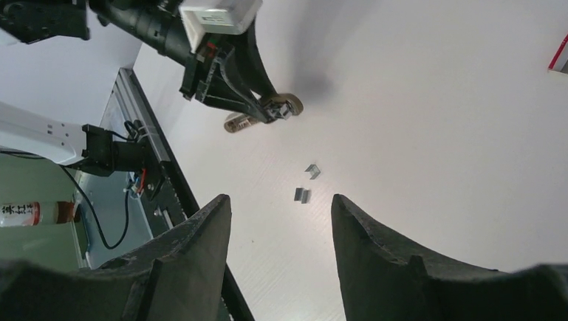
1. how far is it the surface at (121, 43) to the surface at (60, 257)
I'd say 0.783 meters.
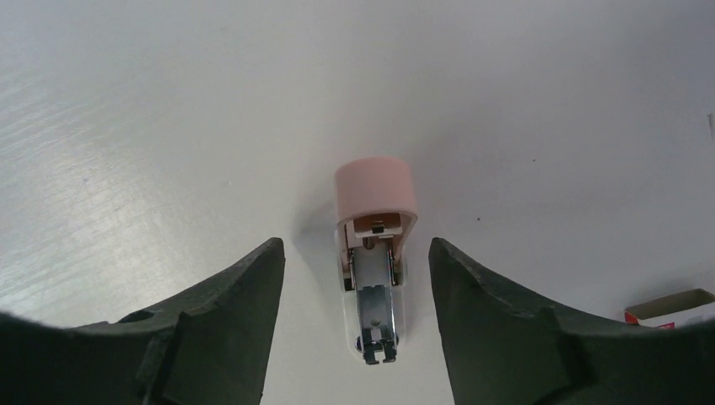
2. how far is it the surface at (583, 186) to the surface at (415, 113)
I'd say 0.086 meters.
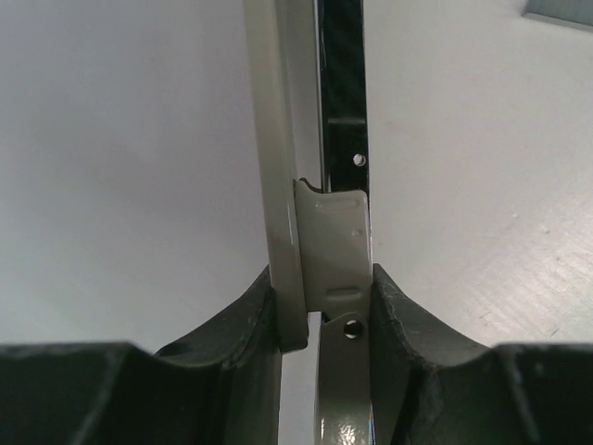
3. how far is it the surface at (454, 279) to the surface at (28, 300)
I'd say 0.211 meters.
